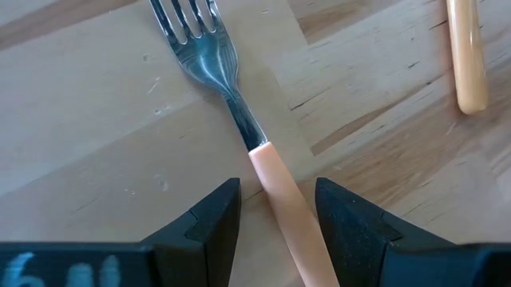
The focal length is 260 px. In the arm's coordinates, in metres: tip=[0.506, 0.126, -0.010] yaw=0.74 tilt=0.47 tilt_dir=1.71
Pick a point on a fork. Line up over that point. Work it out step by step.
Fork: pixel (234, 111)
Spot straight below the gripper: (281, 190)
Gap right in the picture: about -0.022 m
Gap up in the picture: about 0.032 m
Picture right, in the arm's axes = (cos(yaw), sin(yaw)) = (cos(0.74), sin(0.74)) = (0.738, 0.674)
Picture up, in the arm's axes = (-sin(yaw), cos(yaw)) = (-0.674, 0.738)
Move = gap right * picture right + gap up * picture up = -0.022 * (0.738, 0.674) + 0.032 * (-0.674, 0.738) = (-0.038, 0.009) m
New position = tip + move = (0.506, 0.126) + (-0.038, 0.009) = (0.468, 0.135) m
Distance to move = sqrt((-0.038)^2 + 0.009^2) = 0.039 m
Already lined up (within 0.02 m)? 0.039 >= 0.02, so no
